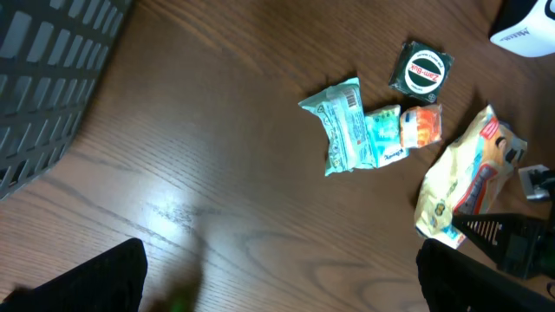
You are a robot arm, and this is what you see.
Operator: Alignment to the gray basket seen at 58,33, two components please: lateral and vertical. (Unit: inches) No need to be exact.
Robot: 6 left, 3 up
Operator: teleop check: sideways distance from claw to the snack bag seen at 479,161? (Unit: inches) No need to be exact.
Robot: 11 right
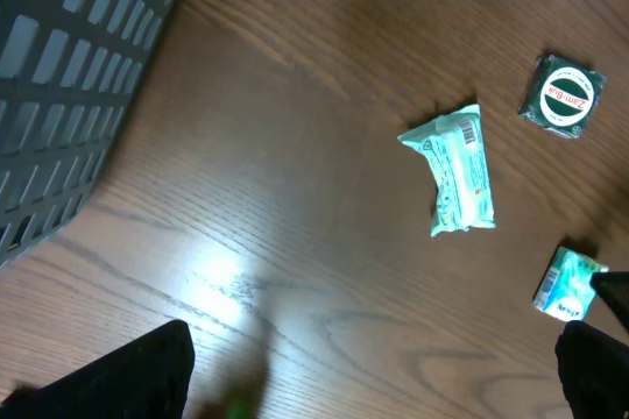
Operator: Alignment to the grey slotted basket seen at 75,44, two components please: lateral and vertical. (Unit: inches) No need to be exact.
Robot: 6 left, 3 up
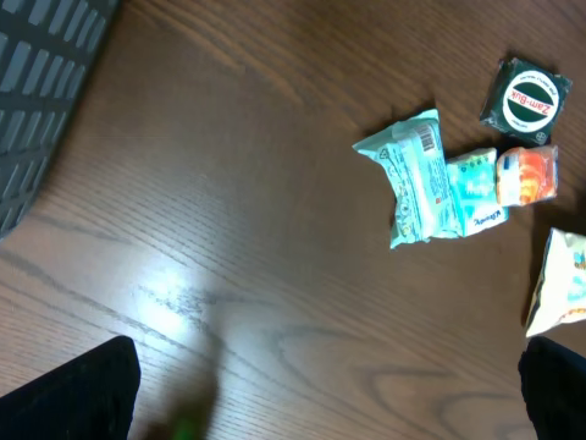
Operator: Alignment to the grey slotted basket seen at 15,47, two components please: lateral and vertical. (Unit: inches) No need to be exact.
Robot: 6 left, 3 up
